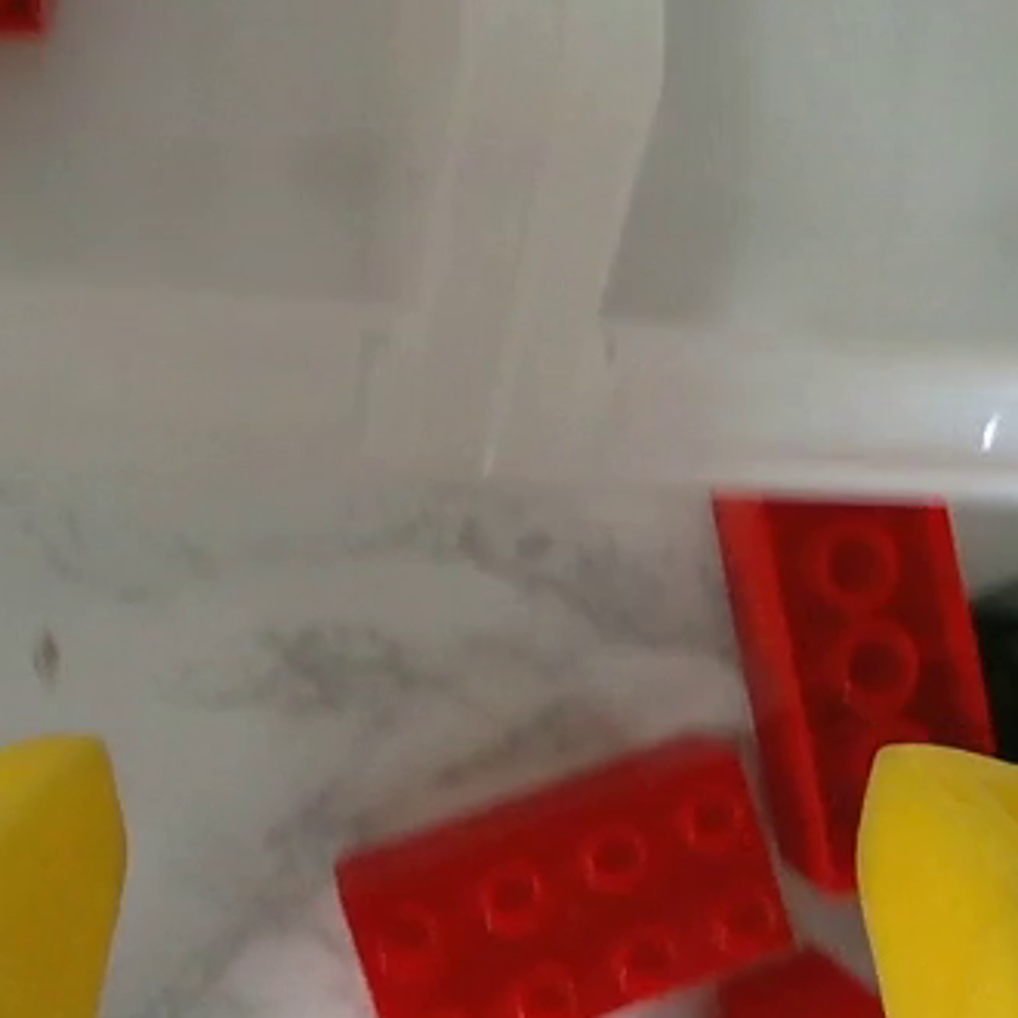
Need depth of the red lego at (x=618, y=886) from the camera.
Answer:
17.5 centimetres
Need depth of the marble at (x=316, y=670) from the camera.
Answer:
19.3 centimetres
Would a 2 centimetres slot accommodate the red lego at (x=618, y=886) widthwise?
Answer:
No
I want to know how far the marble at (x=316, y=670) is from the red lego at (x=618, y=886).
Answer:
5.7 centimetres
